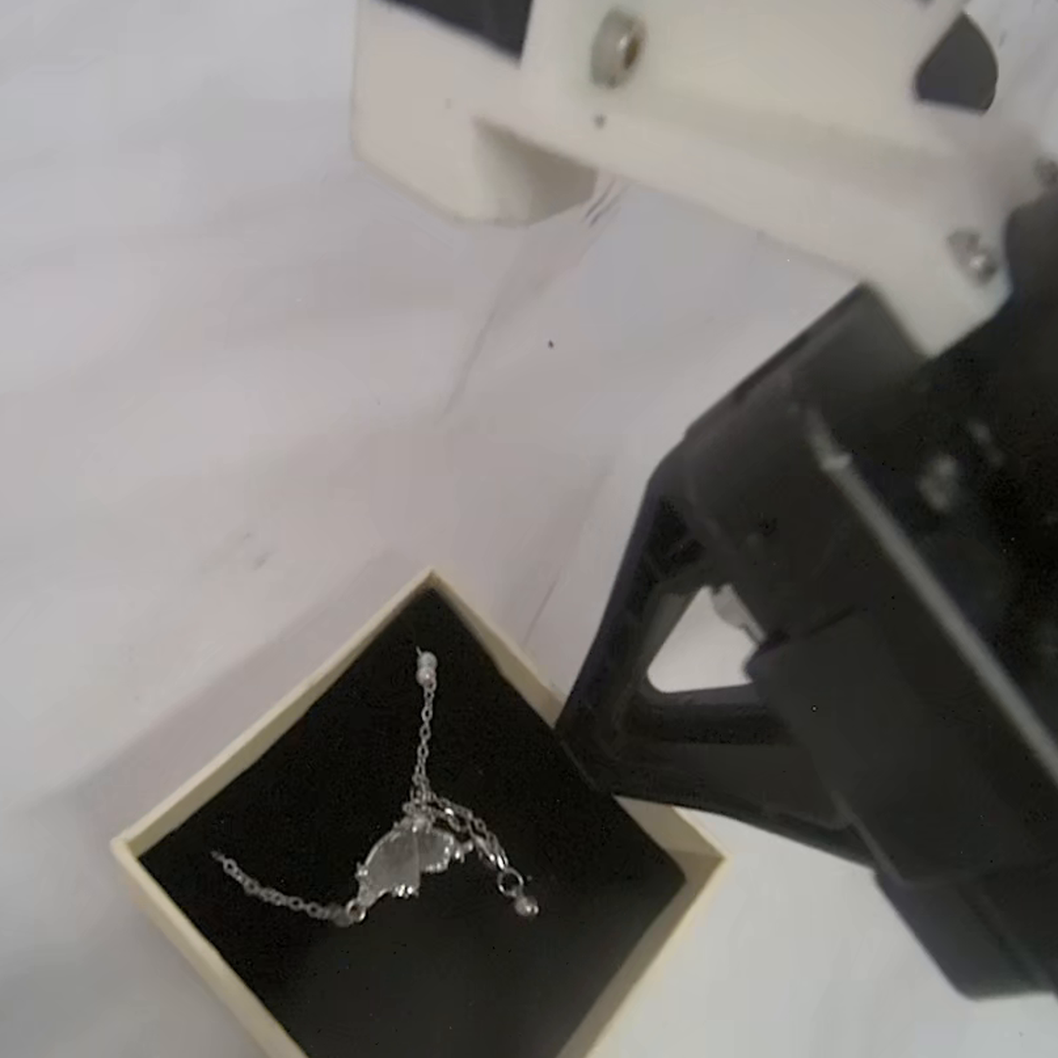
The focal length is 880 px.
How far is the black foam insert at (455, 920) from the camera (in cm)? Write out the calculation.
Physical size ~ 7.5 cm
Edge pixels: (288, 730), (563, 1043)
Apparent size = sqrt((563 - 288)**2 + (1043 - 730)**2) = 417 px
Depth = focal length * physical size / apparent size = 880 * 7.5 / 417 = 15.8 cm
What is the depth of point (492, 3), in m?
0.090
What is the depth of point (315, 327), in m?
0.260
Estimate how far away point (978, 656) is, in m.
0.077
